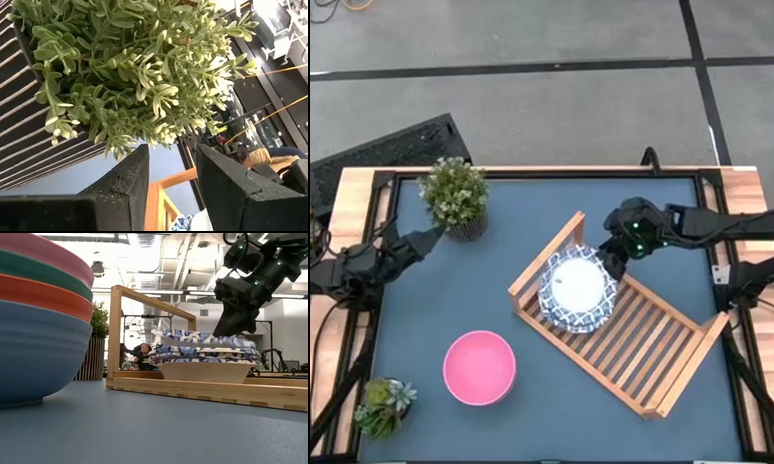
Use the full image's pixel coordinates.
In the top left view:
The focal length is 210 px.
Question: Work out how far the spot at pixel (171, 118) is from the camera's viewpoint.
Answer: 5.5 inches

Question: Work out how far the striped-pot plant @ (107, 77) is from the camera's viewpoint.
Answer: 4.5 inches

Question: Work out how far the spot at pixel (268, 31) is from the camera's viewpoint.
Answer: 120.1 inches

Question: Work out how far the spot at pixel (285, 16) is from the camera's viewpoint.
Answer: 112.2 inches

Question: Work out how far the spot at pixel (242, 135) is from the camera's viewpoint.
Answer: 152.0 inches

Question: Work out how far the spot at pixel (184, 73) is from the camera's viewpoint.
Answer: 4.8 inches

